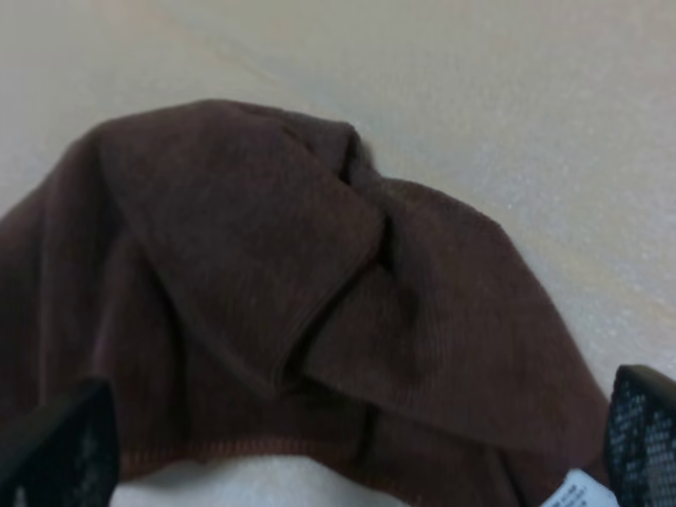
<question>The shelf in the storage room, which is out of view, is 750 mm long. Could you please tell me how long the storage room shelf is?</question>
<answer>750 mm</answer>
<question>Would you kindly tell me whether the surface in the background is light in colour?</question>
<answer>Yes, it is</answer>
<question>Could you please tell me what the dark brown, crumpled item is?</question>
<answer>A piece of cloth</answer>
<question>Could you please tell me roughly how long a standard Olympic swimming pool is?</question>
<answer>A standard Olympic swimming pool is 50 metres long.</answer>
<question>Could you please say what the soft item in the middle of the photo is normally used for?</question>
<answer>Wiping, drying or cleaning</answer>
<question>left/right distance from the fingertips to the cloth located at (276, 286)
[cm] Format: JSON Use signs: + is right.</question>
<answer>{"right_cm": -1.7}</answer>
